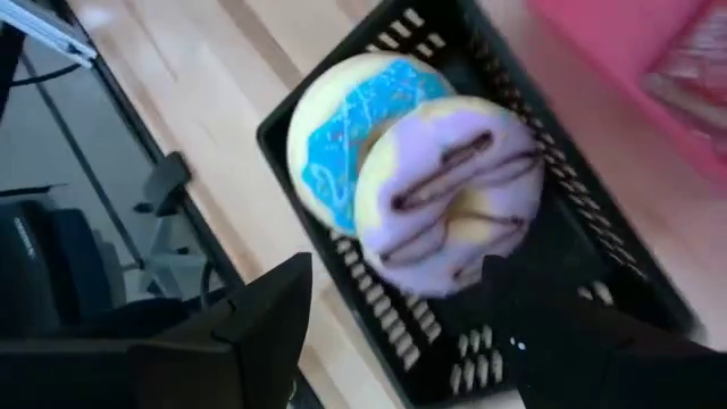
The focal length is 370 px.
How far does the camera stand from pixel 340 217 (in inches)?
6.01

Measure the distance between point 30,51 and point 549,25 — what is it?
18.83 inches

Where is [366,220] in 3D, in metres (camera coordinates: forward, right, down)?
(0.136, 0.000, 0.005)

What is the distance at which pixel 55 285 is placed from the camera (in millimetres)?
1050

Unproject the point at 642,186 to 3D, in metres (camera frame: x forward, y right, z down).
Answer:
(0.154, 0.117, -0.009)

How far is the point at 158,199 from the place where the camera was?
302mm

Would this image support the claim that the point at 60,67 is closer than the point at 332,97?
No

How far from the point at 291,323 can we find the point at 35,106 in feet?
8.602

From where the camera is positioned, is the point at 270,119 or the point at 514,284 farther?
the point at 270,119

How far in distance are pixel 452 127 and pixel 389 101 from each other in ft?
0.099

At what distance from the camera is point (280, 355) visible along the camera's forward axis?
0.076 meters

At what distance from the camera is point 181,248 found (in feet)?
5.262

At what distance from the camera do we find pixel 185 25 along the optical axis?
0.877ft

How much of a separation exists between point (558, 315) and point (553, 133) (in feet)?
0.240

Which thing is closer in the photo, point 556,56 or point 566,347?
point 566,347

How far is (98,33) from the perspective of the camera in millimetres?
321

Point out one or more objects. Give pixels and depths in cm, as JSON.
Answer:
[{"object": "blue-iced donut", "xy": [342, 131], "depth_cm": 14.2}, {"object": "purple-iced donut", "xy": [454, 205], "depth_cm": 14.1}]

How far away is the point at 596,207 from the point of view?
0.406ft
